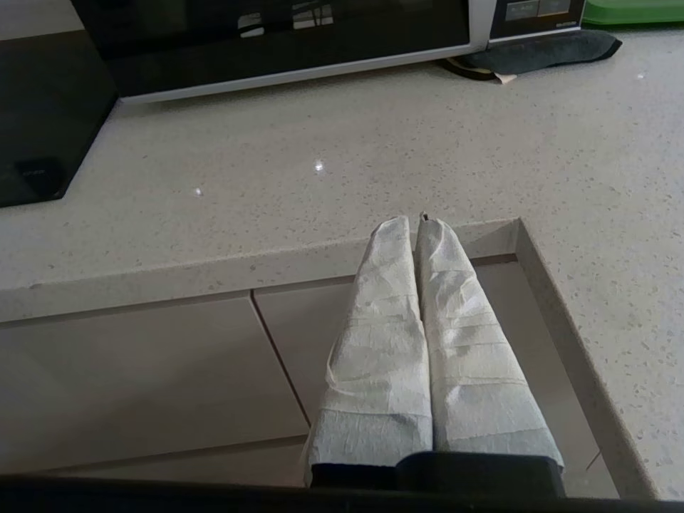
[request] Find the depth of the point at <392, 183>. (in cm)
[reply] Roughly 38.6 cm.
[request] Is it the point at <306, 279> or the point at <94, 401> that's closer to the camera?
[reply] The point at <306, 279>.
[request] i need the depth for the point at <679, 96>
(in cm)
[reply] Roughly 41.3 cm.
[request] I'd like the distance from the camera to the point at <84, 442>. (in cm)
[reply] Roughly 48.8 cm.
